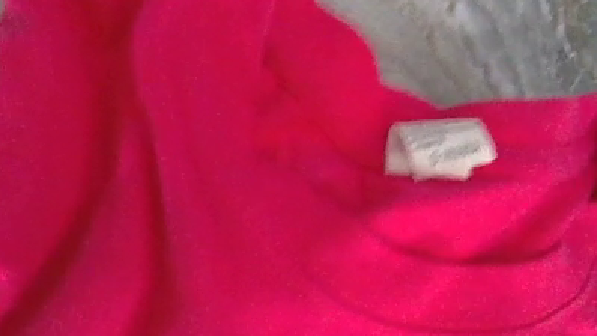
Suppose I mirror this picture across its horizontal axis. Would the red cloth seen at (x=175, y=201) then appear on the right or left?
Left.
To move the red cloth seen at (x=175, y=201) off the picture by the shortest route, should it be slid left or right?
Left.
